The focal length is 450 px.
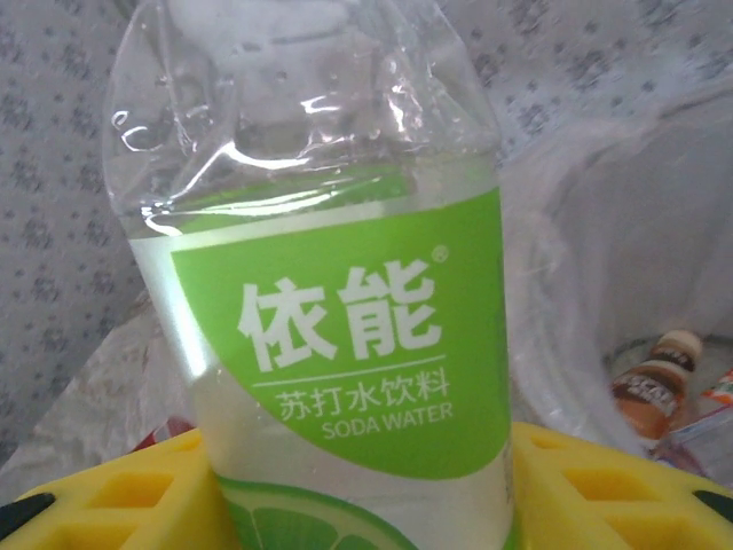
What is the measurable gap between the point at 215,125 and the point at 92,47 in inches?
31.24

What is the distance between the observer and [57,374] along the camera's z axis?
734 millimetres

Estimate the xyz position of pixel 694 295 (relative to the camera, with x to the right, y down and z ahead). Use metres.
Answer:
(0.279, 0.017, 0.379)

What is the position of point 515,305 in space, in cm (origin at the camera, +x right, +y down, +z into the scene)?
(6.7, 1.4, 20.4)

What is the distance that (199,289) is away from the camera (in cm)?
5.9

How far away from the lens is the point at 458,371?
0.061m

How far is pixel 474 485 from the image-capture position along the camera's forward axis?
0.222ft

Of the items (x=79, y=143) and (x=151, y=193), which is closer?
(x=151, y=193)

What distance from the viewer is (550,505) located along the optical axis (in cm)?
6.4

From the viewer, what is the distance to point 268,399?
0.062m

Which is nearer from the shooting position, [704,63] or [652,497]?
[652,497]

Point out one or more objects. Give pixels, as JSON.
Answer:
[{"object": "clear green-labelled plastic bottle", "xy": [344, 344]}]

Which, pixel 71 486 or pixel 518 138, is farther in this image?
pixel 518 138

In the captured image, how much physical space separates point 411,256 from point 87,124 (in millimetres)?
806

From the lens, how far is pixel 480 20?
472 mm

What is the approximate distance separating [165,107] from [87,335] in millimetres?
840

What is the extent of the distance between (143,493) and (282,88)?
0.067 meters

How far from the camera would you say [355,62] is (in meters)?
0.063
